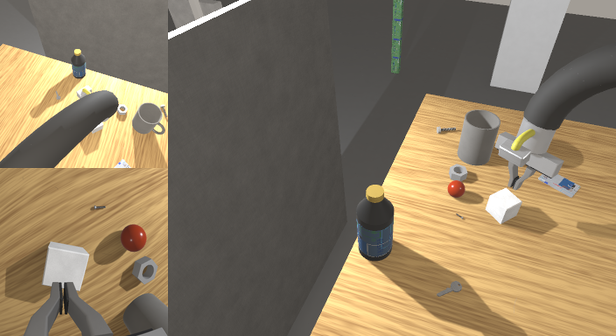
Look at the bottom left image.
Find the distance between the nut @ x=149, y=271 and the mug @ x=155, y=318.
3.2 inches
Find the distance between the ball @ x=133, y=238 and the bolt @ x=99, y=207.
2.6 inches
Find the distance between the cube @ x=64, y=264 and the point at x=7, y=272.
4.2 inches
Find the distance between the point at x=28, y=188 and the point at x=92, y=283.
7.0 inches
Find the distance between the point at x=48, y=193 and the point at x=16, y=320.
9.1 inches
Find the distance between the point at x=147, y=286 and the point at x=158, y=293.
1.7 inches
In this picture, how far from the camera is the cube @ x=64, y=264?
5.9 inches
